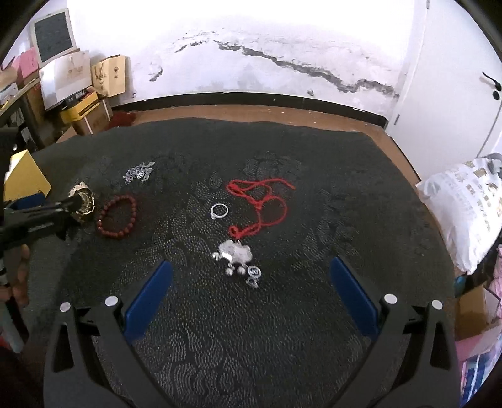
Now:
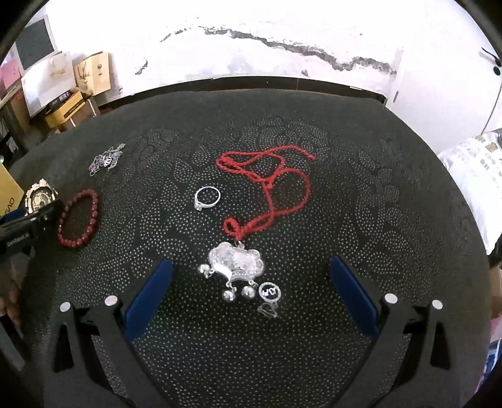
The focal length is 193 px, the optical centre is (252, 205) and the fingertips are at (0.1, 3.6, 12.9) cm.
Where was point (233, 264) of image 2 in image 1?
[233, 253]
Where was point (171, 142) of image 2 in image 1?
[192, 165]
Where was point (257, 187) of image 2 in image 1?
[252, 206]
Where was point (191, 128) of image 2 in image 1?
[207, 155]
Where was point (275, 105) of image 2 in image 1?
[272, 140]
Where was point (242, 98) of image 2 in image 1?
[247, 131]
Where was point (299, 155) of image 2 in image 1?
[284, 185]
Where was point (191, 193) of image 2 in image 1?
[208, 207]
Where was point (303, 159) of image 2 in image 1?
[286, 189]
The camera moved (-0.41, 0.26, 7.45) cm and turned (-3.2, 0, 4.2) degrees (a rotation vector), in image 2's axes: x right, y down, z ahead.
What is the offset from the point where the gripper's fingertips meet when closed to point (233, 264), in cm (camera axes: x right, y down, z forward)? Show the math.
Match in image 1: (233, 253)
Lens distortion: small
Without the rotation = (233, 253) rotated by (3.2, 0, -4.2) degrees = (236, 243)
Parallax in y = 243 - 264 = -21 px
Pixels from centre = 243 - 205 = 38 px
Depth = (focal length * move down - pixels from centre * move ahead) / parallax = (193 * 0.26 - 38 * 7.45) / (-21) = (50.18 - 283.1) / (-21) = -232.92 / (-21) = 11.1 cm
Right of the camera = (x - centre x) * depth / focal length = (233 - 252) * 11.1 / 193 = -1.1 cm
Down from the camera = (y - centre y) * depth / focal length = (264 - 205) * 11.1 / 193 = 3.4 cm
From the fingertips = (right, down, depth) - fingertips = (-1.1, 3.4, 11.1) - (0.1, 3.6, 12.9) = (-1.2, -0.2, -1.8) cm
Between the fingers? yes
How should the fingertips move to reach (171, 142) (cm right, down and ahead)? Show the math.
Match in image 1: (192, 165)
Lens distortion: too large to triangulate
Depth: about 18.0 cm
Right of the camera: about -8.4 cm
Down from the camera: about -6.6 cm
From the fingertips = (right, down, depth) - fingertips = (-8.4, -6.6, 18.0) - (0.1, 3.6, 12.9) = (-8.5, -10.2, 5.1) cm
Between the fingers? no
